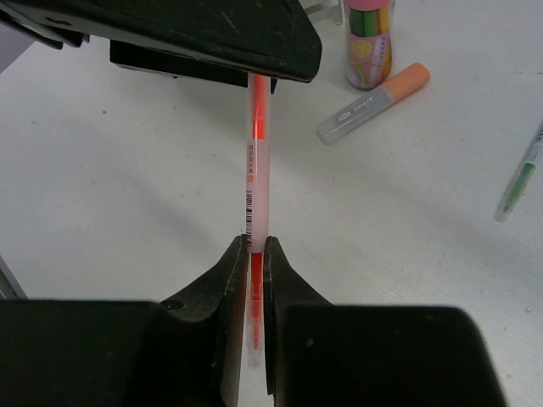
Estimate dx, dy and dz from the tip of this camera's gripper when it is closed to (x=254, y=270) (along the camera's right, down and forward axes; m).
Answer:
(-0.001, 0.010, -0.007)

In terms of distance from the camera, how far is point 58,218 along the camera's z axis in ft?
1.265

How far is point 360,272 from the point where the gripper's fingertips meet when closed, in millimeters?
156

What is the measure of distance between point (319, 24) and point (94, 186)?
33.0cm

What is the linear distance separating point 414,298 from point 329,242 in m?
0.081

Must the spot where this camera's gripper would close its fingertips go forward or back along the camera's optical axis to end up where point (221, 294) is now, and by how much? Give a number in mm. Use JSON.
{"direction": "back", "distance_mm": 66}

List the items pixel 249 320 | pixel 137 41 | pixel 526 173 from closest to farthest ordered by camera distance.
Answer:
pixel 137 41 → pixel 249 320 → pixel 526 173

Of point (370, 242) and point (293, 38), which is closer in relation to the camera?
point (293, 38)

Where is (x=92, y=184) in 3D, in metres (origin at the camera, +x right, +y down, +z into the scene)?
(-0.214, -0.029, 0.392)

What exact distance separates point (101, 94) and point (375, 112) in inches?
14.30

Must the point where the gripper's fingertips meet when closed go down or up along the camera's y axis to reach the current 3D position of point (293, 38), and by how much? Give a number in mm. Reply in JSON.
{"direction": "up", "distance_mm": 70}

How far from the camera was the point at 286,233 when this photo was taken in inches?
12.10

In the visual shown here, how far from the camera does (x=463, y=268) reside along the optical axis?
0.849 feet

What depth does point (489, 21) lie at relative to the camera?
0.336 meters

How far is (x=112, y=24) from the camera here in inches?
3.21

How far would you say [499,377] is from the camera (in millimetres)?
30

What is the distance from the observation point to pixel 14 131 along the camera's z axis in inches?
18.48

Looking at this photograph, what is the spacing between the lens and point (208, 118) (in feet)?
1.261

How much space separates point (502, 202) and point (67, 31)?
0.307 m

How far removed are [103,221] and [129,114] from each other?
0.146 metres

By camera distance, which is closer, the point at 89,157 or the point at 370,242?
the point at 370,242

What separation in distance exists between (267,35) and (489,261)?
0.818 feet

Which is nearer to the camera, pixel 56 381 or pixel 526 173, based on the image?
pixel 56 381

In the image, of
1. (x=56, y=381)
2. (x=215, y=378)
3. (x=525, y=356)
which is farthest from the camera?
(x=525, y=356)

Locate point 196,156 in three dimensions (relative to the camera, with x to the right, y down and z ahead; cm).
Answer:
(-8.3, -5.8, 36.8)

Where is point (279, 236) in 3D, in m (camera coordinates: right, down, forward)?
(0.007, 0.026, 0.308)

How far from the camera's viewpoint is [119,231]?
1.170 ft
